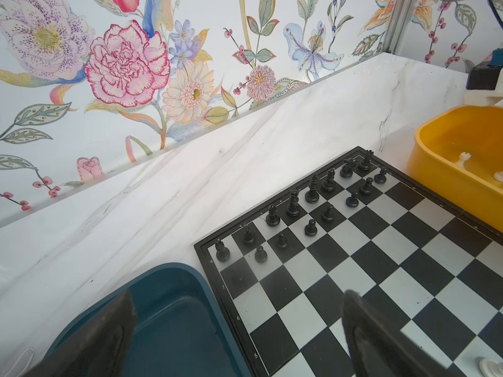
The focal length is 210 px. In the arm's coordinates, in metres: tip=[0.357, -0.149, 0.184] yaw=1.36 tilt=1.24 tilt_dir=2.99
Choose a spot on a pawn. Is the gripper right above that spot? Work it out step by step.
Pawn: pixel (311, 229)
Where the gripper would land: (259, 358)
Error right in the picture ≈ 0.077 m
Error up in the picture ≈ 0.121 m
Picture right, in the arm's axes = (cos(yaw), sin(yaw)) = (cos(1.36), sin(1.36)) = (0.209, 0.978)
Picture up, in the arm's axes = (-sin(yaw), cos(yaw)) = (-0.978, 0.209)
Move = error right * picture right + error up * picture up = 0.077 * (0.209, 0.978) + 0.121 * (-0.978, 0.209) = (-0.102, 0.101) m
Goal = tip + move = (0.357, -0.149) + (-0.102, 0.101) = (0.255, -0.048) m
Length of the move = sqrt((-0.102)^2 + 0.101^2) = 0.144 m
Lined up (within 0.02 m)? 0.144 >= 0.02, so no
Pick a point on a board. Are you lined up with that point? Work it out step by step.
Board: pixel (445, 275)
Where the gripper would land: (259, 358)
Error right in the picture ≈ 0.205 m
Error up in the picture ≈ 0.060 m
Picture right, in the arm's axes = (cos(yaw), sin(yaw)) = (cos(1.36), sin(1.36)) = (0.209, 0.978)
Picture up, in the arm's axes = (-sin(yaw), cos(yaw)) = (-0.978, 0.209)
Move = error right * picture right + error up * picture up = 0.205 * (0.209, 0.978) + 0.060 * (-0.978, 0.209) = (-0.016, 0.213) m
Goal = tip + move = (0.357, -0.149) + (-0.016, 0.213) = (0.341, 0.064) m
Length of the move = sqrt((-0.016)^2 + 0.213^2) = 0.214 m
Lined up (within 0.02 m)? 0.214 >= 0.02, so no
